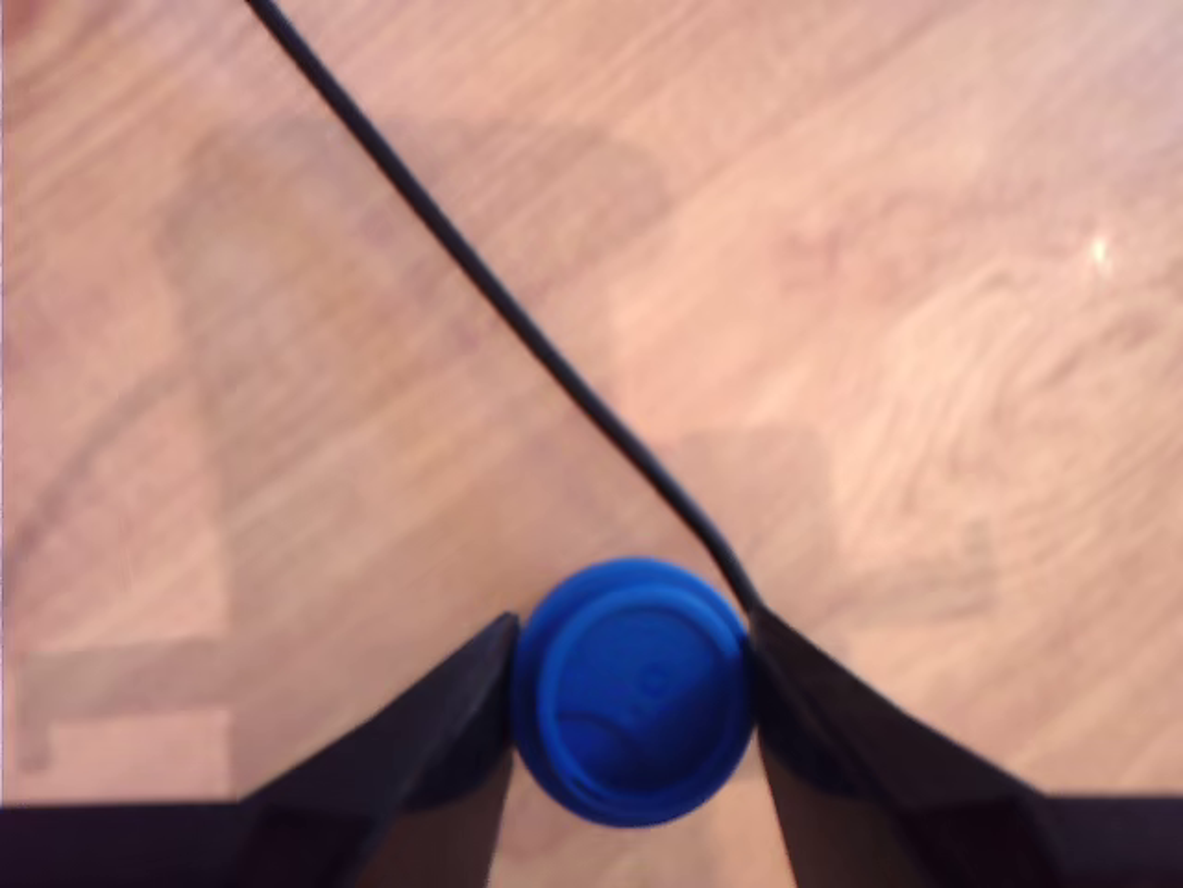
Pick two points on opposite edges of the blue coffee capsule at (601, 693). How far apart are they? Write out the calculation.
Actual size ~ 3.2 cm
Edges: (510, 698), (746, 687)
Size in pixels = sqrt((746 - 510)**2 + (698 - 687)**2) = 236 px
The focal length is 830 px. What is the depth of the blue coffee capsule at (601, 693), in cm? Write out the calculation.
Distance from the camera = focal length * actual size / size in pixels = 830 * 3.2 / 236 = 11.3 cm
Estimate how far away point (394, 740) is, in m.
0.091
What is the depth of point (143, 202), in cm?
16.2
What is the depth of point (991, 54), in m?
0.197
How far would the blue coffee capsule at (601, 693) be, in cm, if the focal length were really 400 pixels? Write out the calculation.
Distance from the camera = focal length * actual size / size in pixels = 400 * 3.2 / 236 = 5.4 cm
